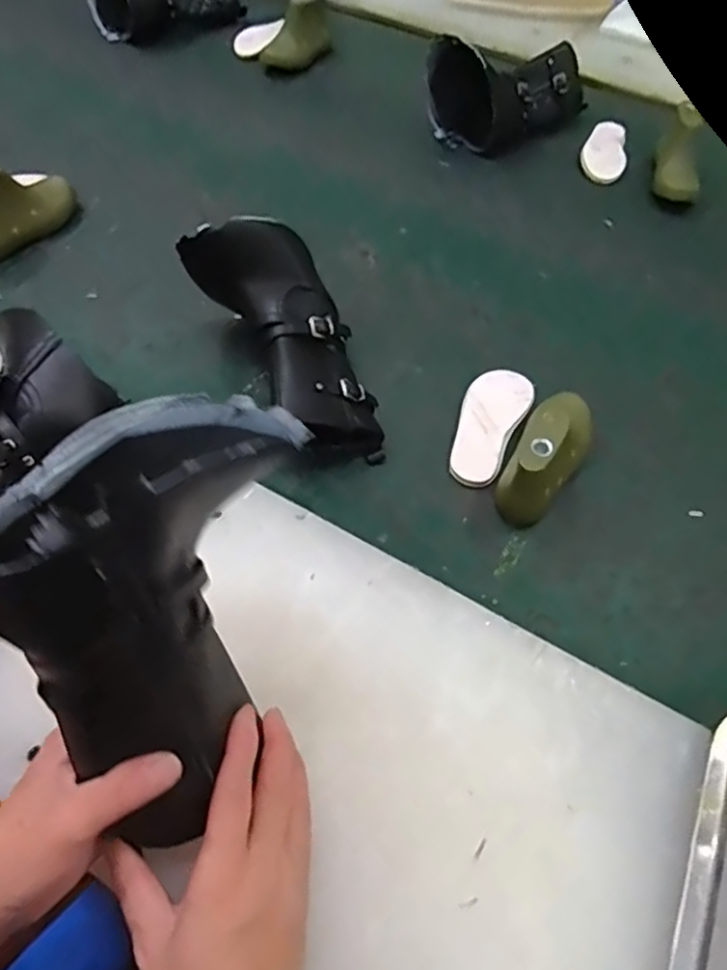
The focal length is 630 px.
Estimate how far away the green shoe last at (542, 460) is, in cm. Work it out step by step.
Opposite edges: (577, 395), (513, 526)
Actual size: about 11.9 cm
Size in the image = sqrt((577 - 513)^2 + (526 - 395)^2) = 146 px
Depth = focal length * actual size / size in the image = 630 * 11.9 / 146 = 51.3 cm
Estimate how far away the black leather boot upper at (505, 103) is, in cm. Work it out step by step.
Opposite edges: (428, 95), (584, 95)
Actual size: about 20.7 cm
Size in the image = 584 - 428 = 156 px
Depth = focal length * actual size / size in the image = 630 * 20.7 / 156 = 83.6 cm
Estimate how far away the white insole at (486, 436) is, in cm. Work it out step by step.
Opposite edges: (512, 371), (458, 482)
Actual size: about 11.0 cm
Size in the image = sqrt((512 - 458)^2 + (482 - 371)^2) = 123 px
Depth = focal length * actual size / size in the image = 630 * 11.0 / 123 = 56.3 cm
